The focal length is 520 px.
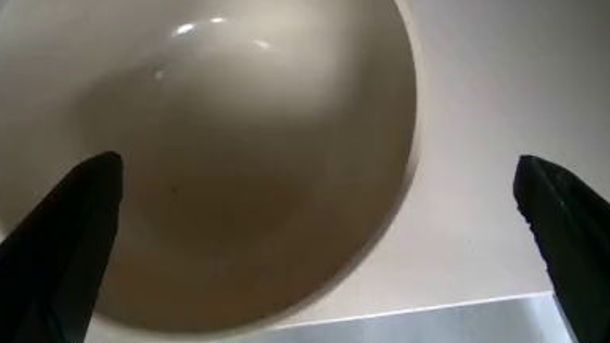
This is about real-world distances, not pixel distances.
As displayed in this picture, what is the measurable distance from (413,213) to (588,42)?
3.99 inches

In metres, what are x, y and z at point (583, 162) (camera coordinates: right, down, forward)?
(0.114, -0.003, 0.217)

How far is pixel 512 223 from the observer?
21.8cm

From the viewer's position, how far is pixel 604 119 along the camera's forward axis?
21.8cm

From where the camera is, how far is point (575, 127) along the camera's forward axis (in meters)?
0.219

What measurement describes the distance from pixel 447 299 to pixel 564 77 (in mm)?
105

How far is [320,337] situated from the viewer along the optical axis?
24.83 inches

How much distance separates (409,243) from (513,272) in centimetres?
4.4

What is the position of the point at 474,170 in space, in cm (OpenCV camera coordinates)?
(7.1, 0.0, 22.2)

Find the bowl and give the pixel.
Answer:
[200,135]

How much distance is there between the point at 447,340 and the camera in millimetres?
609

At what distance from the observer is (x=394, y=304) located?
22.2cm

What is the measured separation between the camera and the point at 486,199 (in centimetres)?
22.0

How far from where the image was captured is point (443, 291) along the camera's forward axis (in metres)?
0.220
